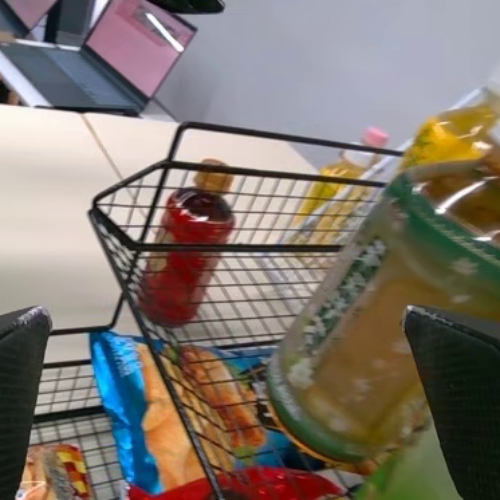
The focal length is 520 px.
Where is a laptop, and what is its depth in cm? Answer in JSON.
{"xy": [138, 40], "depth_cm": 121.3}
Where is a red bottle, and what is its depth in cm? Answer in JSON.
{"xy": [197, 212], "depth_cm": 41.0}
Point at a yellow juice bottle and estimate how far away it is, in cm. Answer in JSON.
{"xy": [451, 137], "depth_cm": 24.1}
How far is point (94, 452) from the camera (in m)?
0.354
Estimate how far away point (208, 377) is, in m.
0.321
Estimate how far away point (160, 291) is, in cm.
44.0
